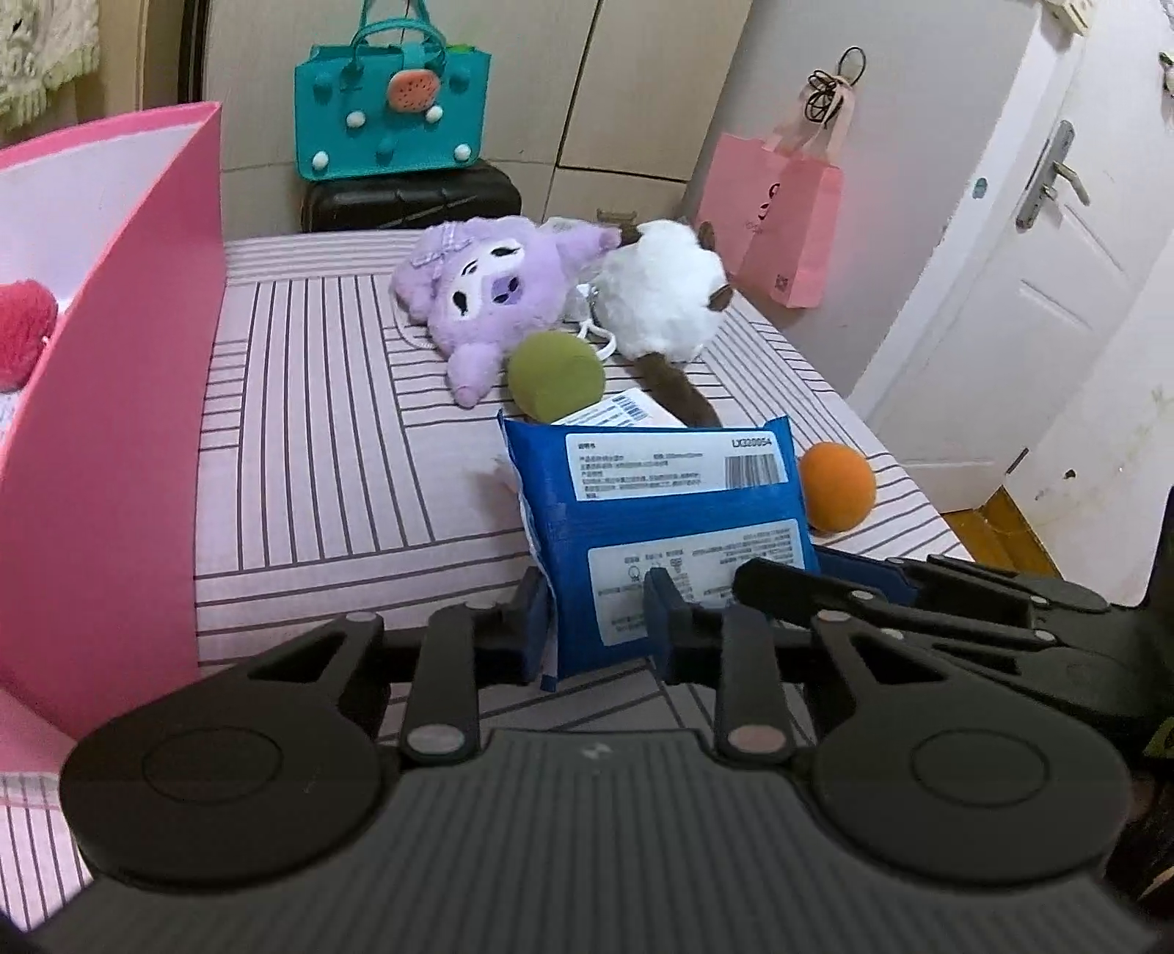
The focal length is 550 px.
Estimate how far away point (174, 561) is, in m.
0.13
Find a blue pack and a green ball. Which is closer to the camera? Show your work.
Blue pack: at (661, 536), depth ~ 17.4 cm
Green ball: at (556, 375), depth ~ 22.8 cm
Comparison: 17.4 < 22.8
Answer: blue pack
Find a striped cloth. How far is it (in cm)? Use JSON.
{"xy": [331, 441], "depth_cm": 20.8}
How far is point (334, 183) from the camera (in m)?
0.70
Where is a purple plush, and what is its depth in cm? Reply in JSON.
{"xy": [485, 294], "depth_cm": 24.6}
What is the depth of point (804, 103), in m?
0.79
